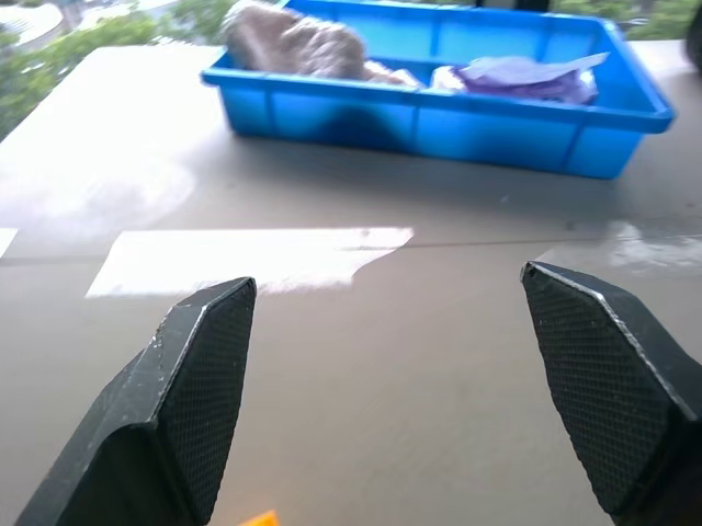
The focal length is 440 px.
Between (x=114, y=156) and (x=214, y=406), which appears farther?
(x=114, y=156)

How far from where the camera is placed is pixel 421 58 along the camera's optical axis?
1.646 ft

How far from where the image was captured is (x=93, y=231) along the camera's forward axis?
315 mm

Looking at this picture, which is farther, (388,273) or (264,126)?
(264,126)

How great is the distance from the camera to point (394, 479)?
0.614 ft

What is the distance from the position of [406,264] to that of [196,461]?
0.225m

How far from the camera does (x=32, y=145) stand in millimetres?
409

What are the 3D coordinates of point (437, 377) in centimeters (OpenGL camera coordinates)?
(4.4, -5.8, -22.1)

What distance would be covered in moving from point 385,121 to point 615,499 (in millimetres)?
323

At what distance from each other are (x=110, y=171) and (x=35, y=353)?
0.616 ft

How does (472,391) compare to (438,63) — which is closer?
(472,391)

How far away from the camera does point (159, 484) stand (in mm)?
62

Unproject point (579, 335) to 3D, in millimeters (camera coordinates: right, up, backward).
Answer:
(41, -13, -77)

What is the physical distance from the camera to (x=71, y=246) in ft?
0.996

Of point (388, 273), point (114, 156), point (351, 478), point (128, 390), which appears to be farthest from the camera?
point (114, 156)

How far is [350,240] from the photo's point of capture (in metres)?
0.299

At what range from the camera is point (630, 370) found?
2.55 inches

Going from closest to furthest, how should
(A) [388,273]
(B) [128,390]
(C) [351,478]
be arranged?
(B) [128,390] → (C) [351,478] → (A) [388,273]

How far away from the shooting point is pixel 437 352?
232mm

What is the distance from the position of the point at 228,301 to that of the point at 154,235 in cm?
25.7

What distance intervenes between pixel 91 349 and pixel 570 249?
11.85 inches

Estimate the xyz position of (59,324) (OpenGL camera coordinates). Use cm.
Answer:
(-17.0, -3.6, -25.3)

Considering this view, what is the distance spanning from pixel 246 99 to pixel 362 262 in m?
0.193
